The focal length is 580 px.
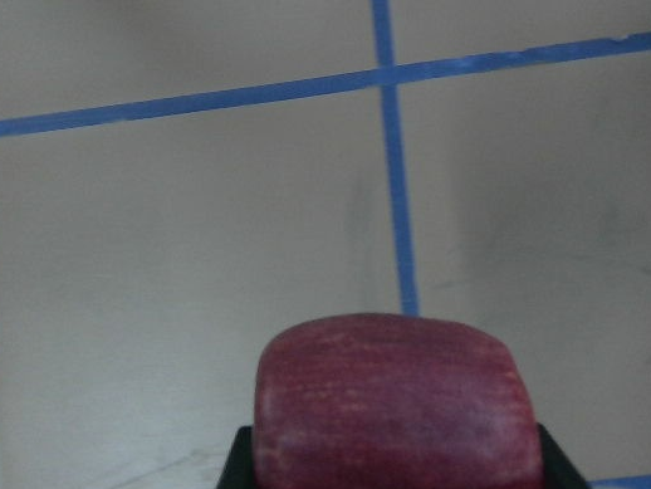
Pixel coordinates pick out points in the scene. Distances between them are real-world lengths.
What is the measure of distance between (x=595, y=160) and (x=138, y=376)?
0.915 feet

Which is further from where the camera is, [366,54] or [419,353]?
[366,54]

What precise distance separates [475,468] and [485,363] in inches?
0.99

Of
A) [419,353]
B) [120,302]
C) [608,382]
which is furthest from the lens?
[120,302]

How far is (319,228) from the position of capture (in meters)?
0.32

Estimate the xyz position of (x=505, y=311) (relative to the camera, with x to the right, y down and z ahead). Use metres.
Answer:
(0.098, 0.036, 0.316)

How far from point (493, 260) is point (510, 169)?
5.1 centimetres

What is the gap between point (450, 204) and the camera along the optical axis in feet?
1.04

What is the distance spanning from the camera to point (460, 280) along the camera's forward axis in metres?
0.32

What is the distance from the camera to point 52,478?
1.110 ft

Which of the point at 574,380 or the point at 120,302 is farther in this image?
the point at 120,302

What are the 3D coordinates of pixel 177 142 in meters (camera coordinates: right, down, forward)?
(-0.083, -0.057, 0.331)

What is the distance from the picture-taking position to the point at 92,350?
336mm

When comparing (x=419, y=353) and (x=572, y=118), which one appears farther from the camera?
(x=572, y=118)

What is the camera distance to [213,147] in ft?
1.08

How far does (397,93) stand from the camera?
1.052ft

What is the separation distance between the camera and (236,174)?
0.33 meters

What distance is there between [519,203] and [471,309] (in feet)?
0.21

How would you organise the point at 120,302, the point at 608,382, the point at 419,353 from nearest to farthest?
the point at 419,353
the point at 608,382
the point at 120,302

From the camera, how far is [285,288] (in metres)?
0.33

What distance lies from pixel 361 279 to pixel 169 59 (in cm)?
16.4

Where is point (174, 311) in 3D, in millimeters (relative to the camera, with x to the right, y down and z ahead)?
(-85, 37, 332)

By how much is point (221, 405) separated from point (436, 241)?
0.15m
